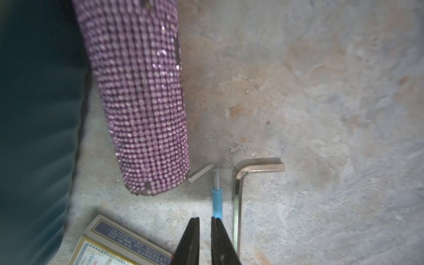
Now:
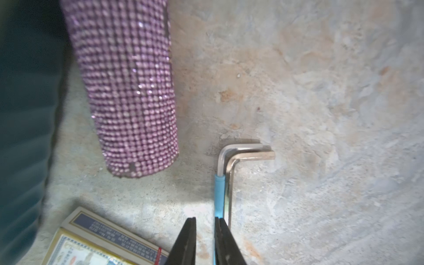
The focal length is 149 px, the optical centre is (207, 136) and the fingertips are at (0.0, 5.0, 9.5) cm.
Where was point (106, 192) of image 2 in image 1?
[123, 201]
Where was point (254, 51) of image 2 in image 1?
[262, 67]
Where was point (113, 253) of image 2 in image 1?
[130, 260]
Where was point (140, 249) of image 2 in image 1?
[155, 255]
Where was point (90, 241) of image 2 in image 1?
[110, 247]
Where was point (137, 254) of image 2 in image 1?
[152, 261]
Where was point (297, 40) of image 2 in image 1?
[307, 54]
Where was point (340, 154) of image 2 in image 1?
[356, 165]
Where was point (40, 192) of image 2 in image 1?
[65, 202]
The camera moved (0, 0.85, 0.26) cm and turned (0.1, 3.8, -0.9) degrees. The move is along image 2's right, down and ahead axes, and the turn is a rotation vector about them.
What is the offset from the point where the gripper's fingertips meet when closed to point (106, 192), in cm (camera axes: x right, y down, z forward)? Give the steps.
Same point in image 1: (123, 201)
Lens distortion: small, but non-square pixels can throw off triangulation
Estimated depth ≈ 10.5 cm
Right of the camera ≈ -7.1 cm
Down from the camera ≈ 3.7 cm
From the fingertips = (right, down, depth) − fingertips = (-7.1, 3.7, 10.5) − (0.0, 5.0, 9.5) = (-7.1, -1.3, 1.0) cm
Is that point where the fingertips would close? no
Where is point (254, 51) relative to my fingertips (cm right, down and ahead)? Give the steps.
Same point in image 1: (262, 67)
Lens distortion: small
With the camera's turn undone = (262, 67) rotated by (-0.1, -3.8, 0.9) degrees = (252, 70)
Parallax in y = 70 − 51 = 19 px
Pixels from centre = 70 − 136 = -66 px
Depth = (focal length × move down − pixels from centre × move ahead) / parallax = (149 × 0.85 − (-66) × 0.26) / 19 = (126.65 − (-17.16)) / 19 = 143.81 / 19 = 7.6 cm
Right of the camera ≈ 2.4 cm
Down from the camera ≈ -4.1 cm
From the fingertips = (right, down, depth) − fingertips = (2.4, -4.1, 7.6) − (0.0, 5.0, 9.5) = (2.4, -9.1, -1.9) cm
Is that point where the fingertips would close? no
